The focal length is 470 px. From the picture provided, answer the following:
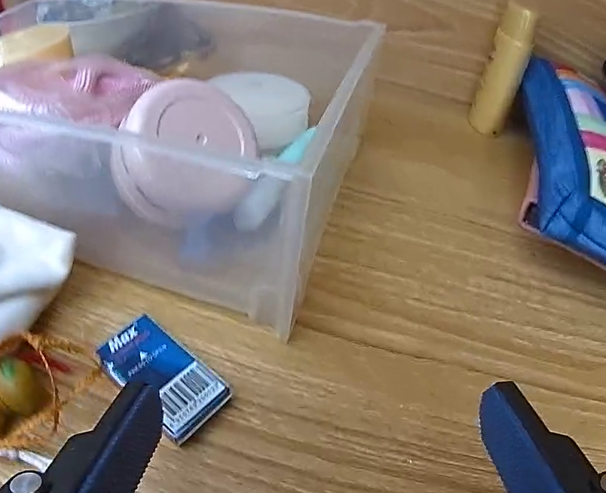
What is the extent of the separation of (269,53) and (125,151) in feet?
0.514

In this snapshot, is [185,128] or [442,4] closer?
[185,128]

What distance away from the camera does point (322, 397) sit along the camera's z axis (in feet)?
0.527

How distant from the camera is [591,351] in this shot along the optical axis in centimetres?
18.6

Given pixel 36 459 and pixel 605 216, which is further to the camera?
pixel 605 216

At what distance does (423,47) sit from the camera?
1.100ft

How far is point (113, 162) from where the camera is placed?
0.460ft

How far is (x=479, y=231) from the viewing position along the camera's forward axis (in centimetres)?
23.9

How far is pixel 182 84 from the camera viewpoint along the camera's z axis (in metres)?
0.183

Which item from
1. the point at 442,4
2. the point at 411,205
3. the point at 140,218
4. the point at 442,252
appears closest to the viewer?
the point at 140,218

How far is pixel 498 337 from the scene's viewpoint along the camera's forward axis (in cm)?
18.8

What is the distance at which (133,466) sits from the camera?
0.085m

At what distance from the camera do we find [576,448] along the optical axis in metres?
0.073

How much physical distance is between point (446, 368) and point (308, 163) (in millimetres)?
102

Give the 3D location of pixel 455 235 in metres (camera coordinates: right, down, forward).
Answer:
(0.079, -0.006, 0.234)

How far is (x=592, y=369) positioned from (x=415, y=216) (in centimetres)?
12.0

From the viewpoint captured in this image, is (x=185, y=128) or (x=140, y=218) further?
(x=185, y=128)

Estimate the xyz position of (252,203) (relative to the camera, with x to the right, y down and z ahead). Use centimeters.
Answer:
(-1.5, -1.3, 13.4)

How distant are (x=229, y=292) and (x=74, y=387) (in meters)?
0.069

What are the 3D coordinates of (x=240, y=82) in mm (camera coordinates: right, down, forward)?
(-37, -95, 258)

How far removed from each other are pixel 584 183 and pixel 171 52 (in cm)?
25.2

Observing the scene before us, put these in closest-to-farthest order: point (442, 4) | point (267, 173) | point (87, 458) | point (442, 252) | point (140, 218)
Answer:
point (87, 458)
point (267, 173)
point (140, 218)
point (442, 252)
point (442, 4)

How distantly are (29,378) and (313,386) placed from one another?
0.102m
